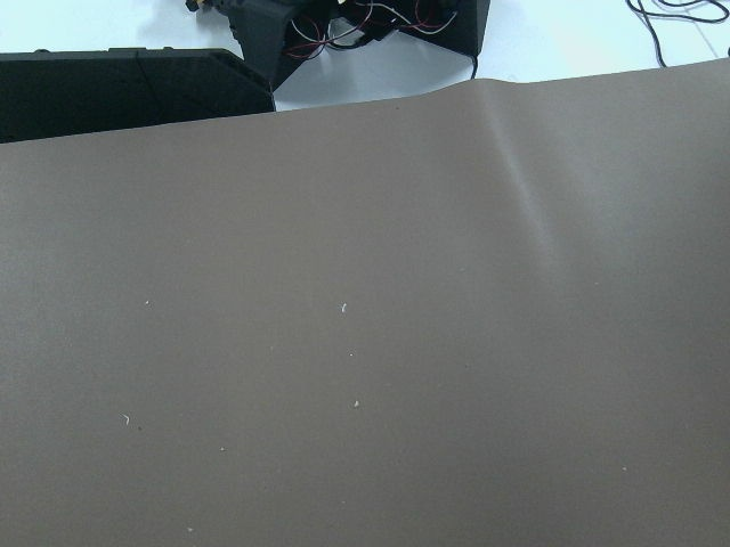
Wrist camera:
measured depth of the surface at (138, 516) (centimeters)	32.9
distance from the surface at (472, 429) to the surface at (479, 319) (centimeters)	7.9
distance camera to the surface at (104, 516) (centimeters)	32.9
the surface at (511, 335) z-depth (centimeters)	38.1
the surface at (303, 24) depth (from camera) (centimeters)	61.2
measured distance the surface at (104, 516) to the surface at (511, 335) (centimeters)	29.3
